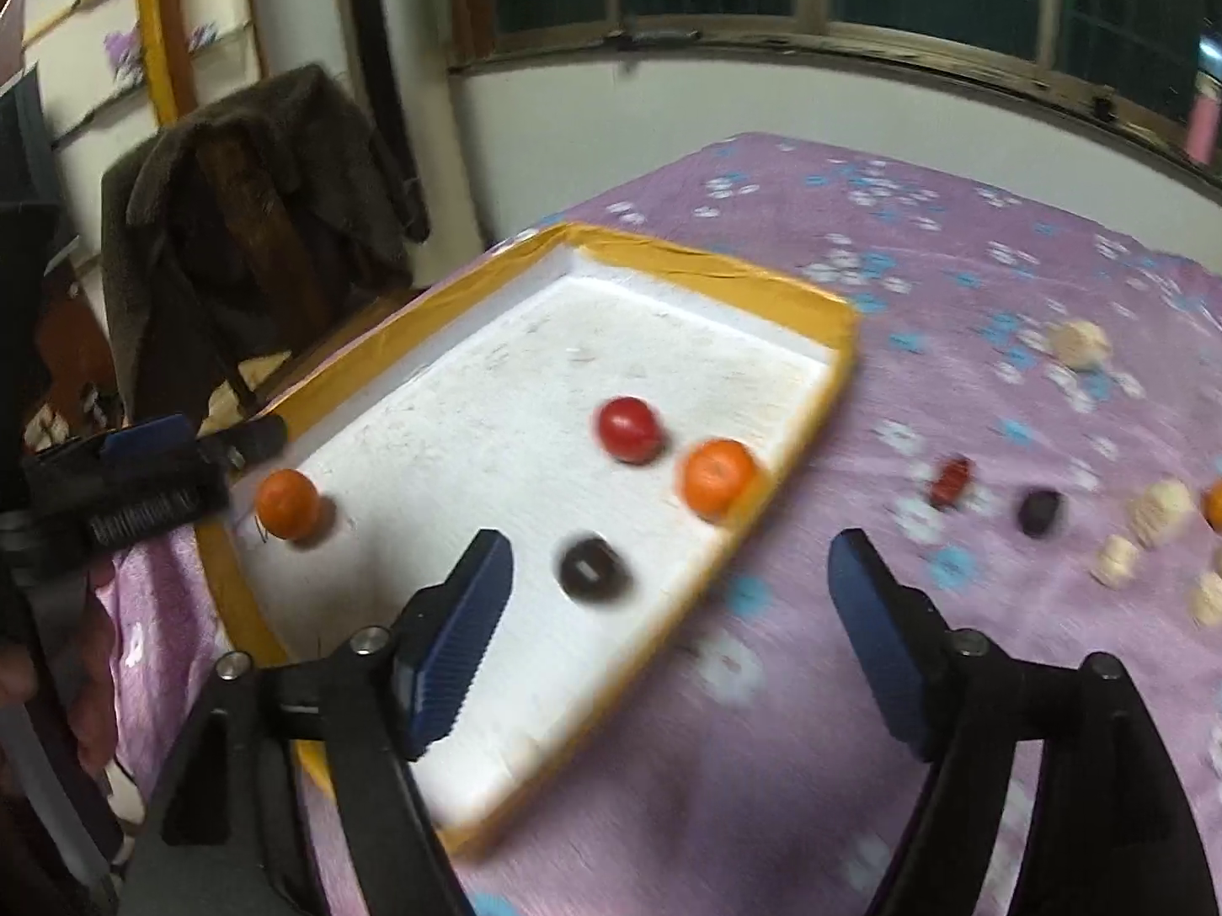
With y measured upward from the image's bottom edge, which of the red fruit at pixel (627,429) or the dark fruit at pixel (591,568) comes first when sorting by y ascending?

The dark fruit

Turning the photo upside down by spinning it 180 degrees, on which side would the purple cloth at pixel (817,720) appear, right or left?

Left

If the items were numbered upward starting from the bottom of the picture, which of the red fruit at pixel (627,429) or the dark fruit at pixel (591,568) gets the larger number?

The red fruit

